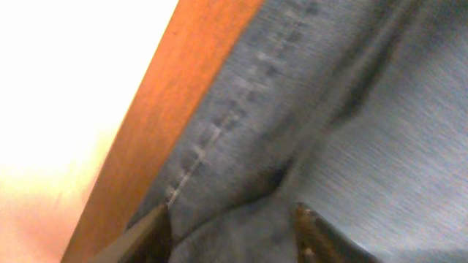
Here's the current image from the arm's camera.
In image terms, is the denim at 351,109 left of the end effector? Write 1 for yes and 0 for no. 0
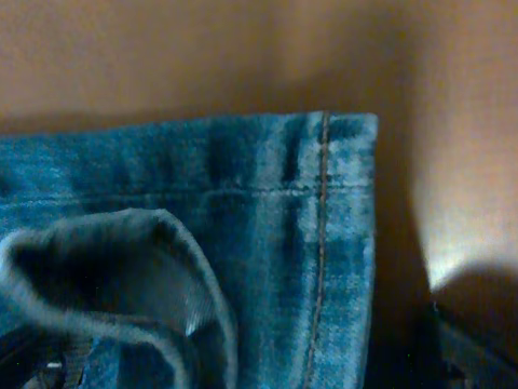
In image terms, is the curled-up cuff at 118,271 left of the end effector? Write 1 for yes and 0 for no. 1
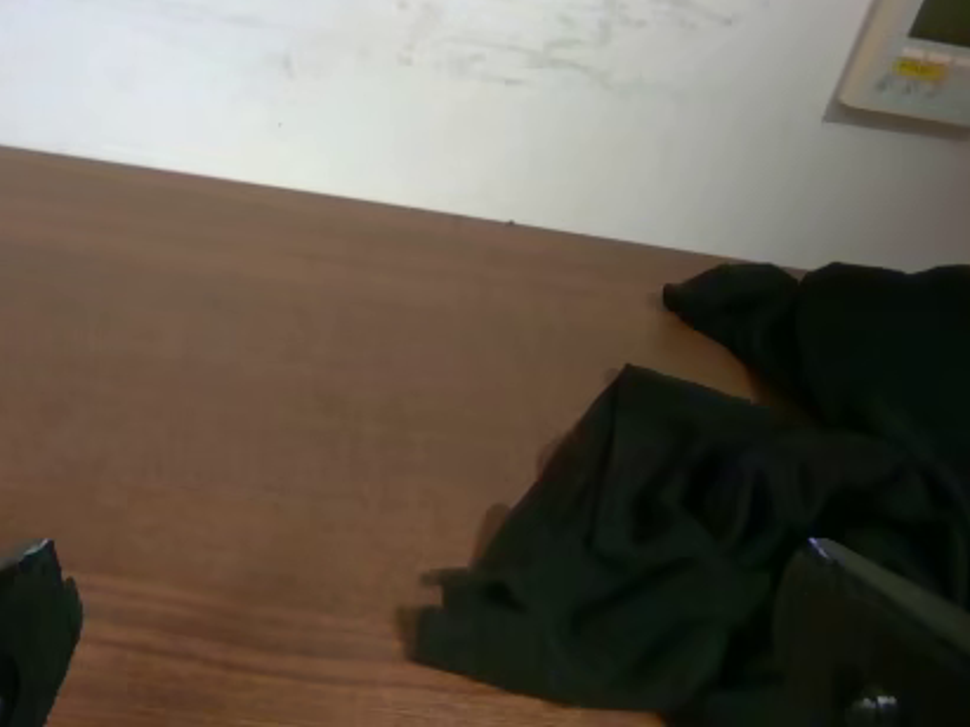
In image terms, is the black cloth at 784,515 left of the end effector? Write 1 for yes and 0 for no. 0
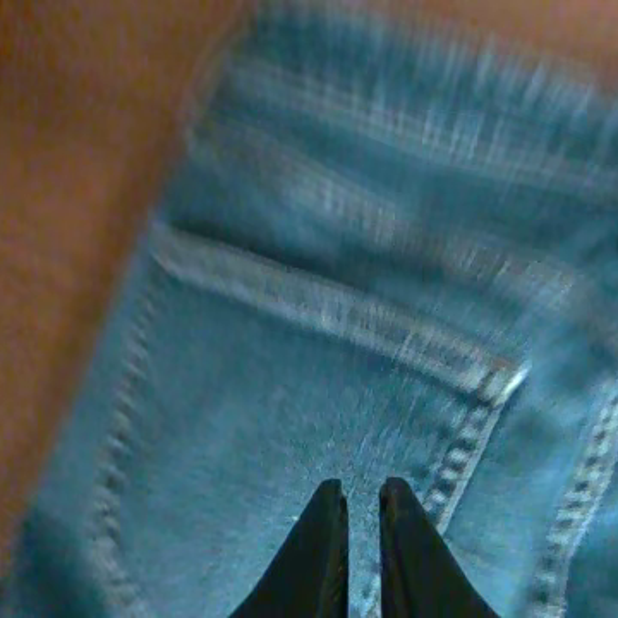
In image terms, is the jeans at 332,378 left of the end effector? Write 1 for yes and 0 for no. 1
